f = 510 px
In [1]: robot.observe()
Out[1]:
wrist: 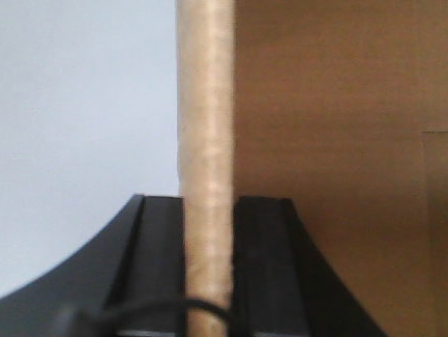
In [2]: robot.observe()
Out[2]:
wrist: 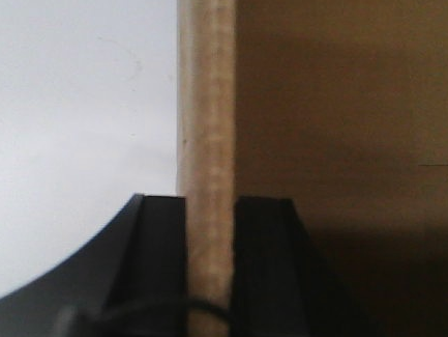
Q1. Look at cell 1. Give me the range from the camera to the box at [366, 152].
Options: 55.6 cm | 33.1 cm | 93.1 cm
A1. 33.1 cm

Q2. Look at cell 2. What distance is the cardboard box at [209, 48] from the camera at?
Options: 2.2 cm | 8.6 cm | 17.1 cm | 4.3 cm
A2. 8.6 cm

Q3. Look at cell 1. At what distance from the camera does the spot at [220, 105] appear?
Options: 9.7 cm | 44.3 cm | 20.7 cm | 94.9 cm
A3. 9.7 cm

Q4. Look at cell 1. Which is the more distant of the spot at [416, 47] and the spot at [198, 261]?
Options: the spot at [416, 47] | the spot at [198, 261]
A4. the spot at [416, 47]

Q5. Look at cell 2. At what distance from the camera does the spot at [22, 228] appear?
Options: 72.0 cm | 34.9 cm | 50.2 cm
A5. 34.9 cm

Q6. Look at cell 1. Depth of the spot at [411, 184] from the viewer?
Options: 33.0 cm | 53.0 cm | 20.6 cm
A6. 33.0 cm

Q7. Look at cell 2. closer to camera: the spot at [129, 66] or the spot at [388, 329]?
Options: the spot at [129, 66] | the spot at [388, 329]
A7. the spot at [388, 329]

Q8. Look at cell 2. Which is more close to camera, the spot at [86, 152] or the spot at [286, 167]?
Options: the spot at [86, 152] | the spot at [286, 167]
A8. the spot at [286, 167]

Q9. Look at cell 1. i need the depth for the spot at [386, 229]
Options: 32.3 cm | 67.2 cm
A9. 32.3 cm

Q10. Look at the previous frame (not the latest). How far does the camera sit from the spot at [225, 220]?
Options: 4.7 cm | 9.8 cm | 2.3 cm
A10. 9.8 cm

